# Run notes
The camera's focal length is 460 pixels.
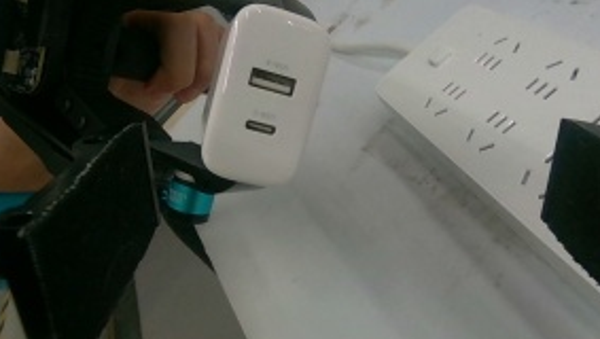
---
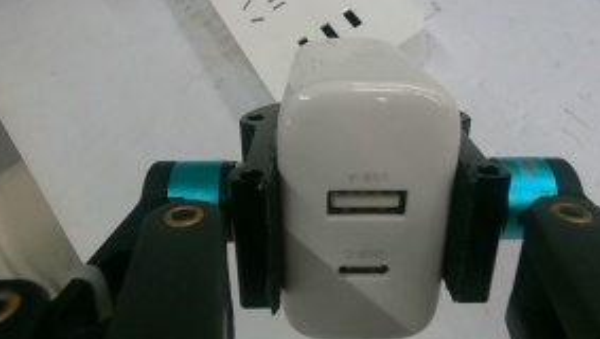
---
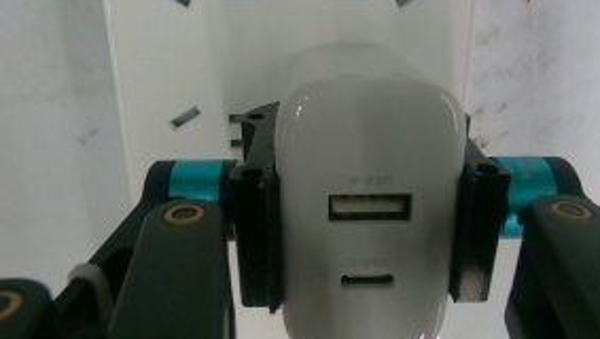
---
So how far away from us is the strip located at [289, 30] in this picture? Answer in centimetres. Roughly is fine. approx. 11cm
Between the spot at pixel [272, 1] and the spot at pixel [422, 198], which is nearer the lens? the spot at pixel [422, 198]
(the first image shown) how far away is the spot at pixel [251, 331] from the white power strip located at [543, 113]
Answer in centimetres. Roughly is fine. approx. 21cm
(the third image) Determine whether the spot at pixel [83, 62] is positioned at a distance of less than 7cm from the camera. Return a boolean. false
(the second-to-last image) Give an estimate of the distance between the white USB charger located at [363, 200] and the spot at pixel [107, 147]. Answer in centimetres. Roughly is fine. approx. 23cm
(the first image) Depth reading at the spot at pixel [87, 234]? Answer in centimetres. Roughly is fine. approx. 7cm
